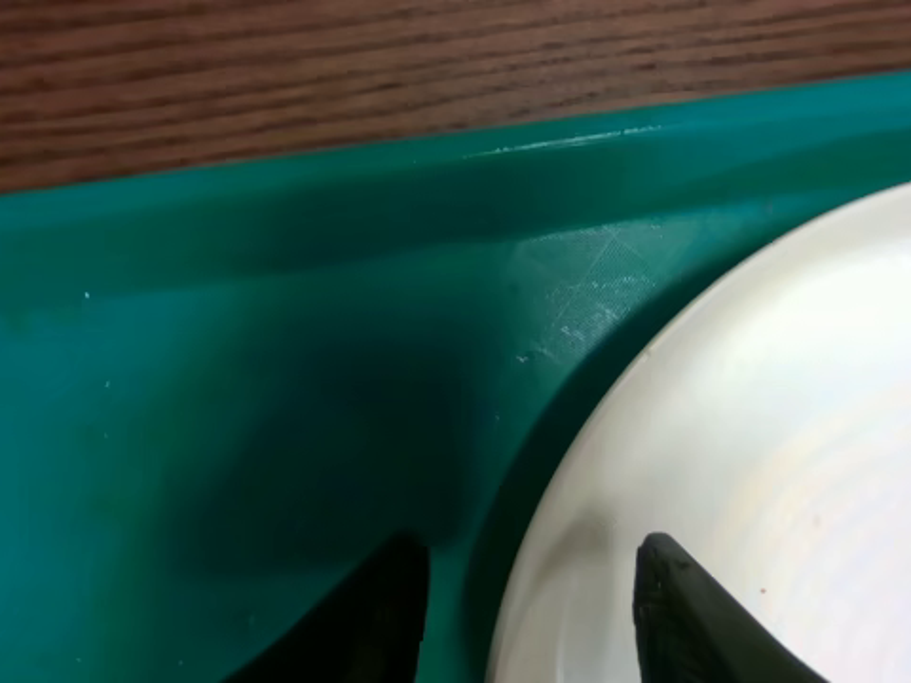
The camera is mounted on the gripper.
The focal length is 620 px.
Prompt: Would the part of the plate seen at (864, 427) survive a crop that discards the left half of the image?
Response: yes

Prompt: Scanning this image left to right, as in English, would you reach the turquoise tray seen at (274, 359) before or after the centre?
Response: before

